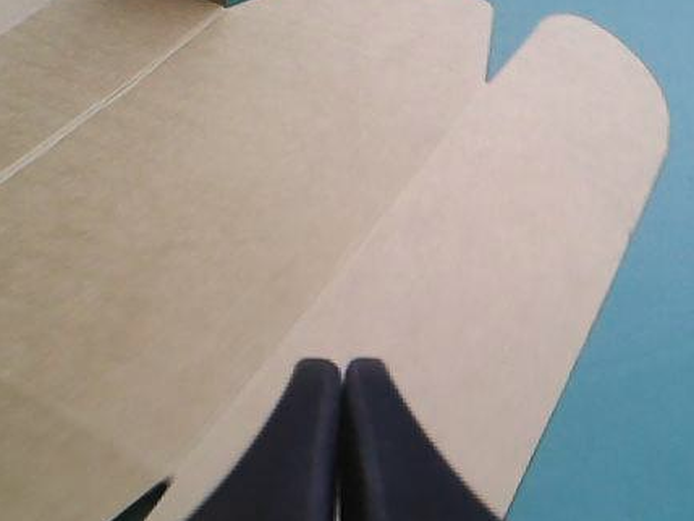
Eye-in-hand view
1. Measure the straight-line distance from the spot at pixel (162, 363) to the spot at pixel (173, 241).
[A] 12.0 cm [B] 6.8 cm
B
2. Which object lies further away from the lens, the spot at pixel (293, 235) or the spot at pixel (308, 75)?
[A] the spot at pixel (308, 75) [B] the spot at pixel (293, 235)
A
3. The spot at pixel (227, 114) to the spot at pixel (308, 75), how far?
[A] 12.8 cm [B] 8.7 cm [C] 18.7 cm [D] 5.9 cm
D
